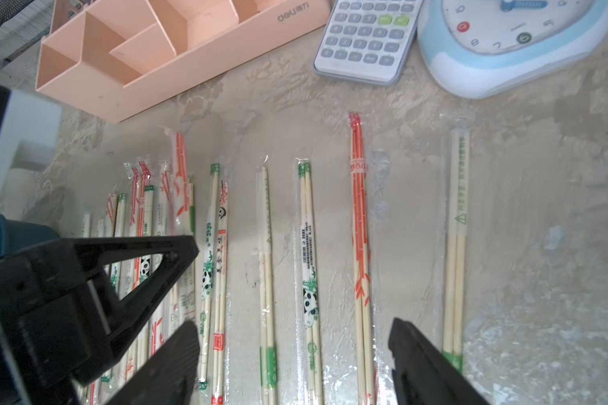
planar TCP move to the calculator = 6cm right and 10cm up
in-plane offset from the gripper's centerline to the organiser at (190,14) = 13cm left and 12cm up
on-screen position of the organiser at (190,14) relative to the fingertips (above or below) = above
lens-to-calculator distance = 24cm
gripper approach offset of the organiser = 30cm
